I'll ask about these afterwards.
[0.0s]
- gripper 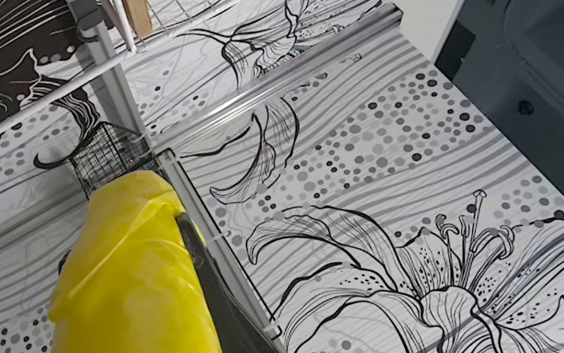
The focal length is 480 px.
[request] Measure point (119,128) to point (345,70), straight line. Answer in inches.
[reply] 16.6 inches
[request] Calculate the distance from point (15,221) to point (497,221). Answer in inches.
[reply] 30.0 inches
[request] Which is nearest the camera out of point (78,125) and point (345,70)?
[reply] point (78,125)
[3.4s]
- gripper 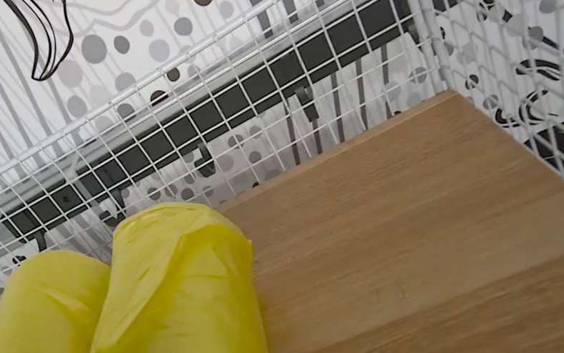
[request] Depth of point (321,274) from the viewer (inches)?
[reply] 7.1 inches
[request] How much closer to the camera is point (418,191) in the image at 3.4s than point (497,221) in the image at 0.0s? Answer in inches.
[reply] 24.2 inches
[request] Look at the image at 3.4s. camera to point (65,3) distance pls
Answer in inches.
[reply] 11.2 inches
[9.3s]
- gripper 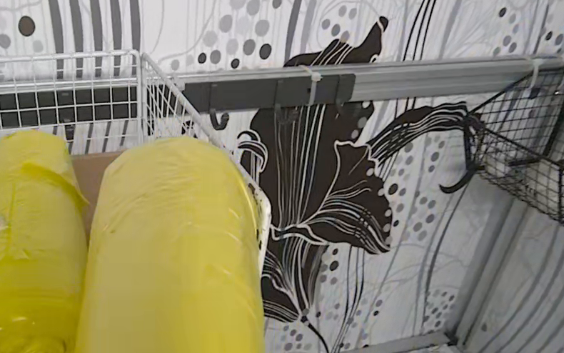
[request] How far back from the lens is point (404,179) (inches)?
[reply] 27.4 inches
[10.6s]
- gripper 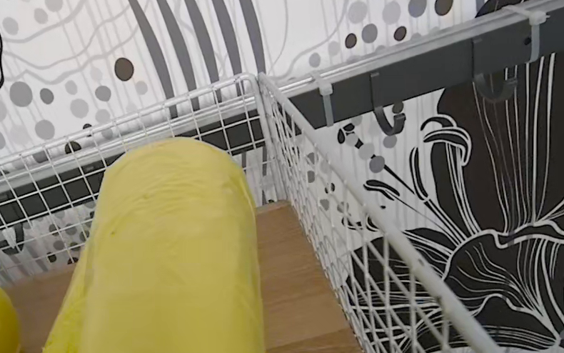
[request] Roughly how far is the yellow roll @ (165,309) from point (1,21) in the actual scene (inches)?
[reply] 11.7 inches
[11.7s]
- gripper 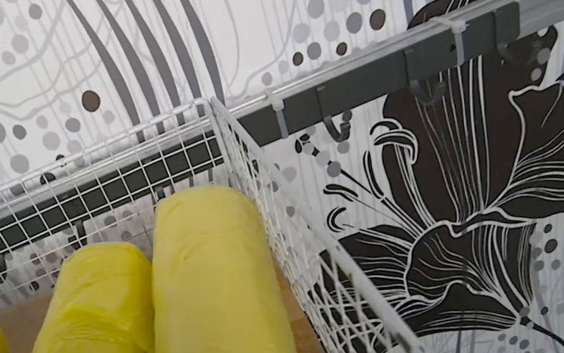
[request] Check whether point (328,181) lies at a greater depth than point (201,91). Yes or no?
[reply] yes
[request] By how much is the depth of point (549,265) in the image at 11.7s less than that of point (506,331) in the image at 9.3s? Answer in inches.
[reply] 8.7 inches
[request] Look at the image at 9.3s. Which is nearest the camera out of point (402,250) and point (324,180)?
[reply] point (324,180)
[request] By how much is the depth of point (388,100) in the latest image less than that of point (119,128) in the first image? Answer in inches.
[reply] 10.4 inches
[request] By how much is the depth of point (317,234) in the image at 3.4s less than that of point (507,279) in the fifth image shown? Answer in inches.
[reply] 15.7 inches
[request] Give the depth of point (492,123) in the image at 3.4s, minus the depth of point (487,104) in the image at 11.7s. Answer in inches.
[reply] -11.3 inches
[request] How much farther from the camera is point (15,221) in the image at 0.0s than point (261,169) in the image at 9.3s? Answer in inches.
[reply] 6.5 inches
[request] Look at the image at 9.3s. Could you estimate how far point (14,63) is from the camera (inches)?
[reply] 15.6 inches
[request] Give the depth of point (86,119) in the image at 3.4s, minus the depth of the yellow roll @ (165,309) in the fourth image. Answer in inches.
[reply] 8.9 inches
